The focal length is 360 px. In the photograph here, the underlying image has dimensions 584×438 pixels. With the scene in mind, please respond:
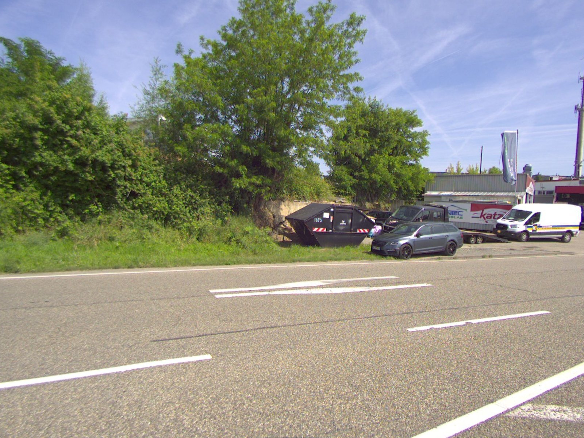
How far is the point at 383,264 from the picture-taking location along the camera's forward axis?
12.3 metres

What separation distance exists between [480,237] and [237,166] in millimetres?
16088

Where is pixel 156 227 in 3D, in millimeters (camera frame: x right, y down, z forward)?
(-5330, 339, 14069)

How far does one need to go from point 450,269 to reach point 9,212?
48.1 ft

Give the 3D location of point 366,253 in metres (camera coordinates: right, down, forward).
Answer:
(3.11, 1.39, 15.01)

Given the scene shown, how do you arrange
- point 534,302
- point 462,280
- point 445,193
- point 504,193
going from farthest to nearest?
point 445,193 > point 504,193 > point 462,280 > point 534,302

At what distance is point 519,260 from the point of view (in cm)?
1438

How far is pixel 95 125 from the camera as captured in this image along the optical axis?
13134 millimetres

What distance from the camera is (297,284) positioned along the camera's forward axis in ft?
27.1

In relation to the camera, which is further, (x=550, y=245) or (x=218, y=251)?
(x=550, y=245)

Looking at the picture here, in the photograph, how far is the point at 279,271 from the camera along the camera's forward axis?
395 inches

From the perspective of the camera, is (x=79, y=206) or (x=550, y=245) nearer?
(x=79, y=206)

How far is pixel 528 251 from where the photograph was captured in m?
18.2

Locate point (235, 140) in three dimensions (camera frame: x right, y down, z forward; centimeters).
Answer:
(-239, -321, 1527)

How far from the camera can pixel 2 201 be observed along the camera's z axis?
39.8 ft

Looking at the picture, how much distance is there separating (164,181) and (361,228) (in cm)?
929

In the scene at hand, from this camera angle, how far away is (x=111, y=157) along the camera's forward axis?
13209mm

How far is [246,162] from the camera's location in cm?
1772

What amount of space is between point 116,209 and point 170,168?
9.63ft

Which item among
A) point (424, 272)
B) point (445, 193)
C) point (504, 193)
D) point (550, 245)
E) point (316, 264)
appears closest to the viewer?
point (424, 272)

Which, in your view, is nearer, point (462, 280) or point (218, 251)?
point (462, 280)

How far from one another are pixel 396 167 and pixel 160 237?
2262 cm

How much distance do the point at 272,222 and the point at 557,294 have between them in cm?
1482
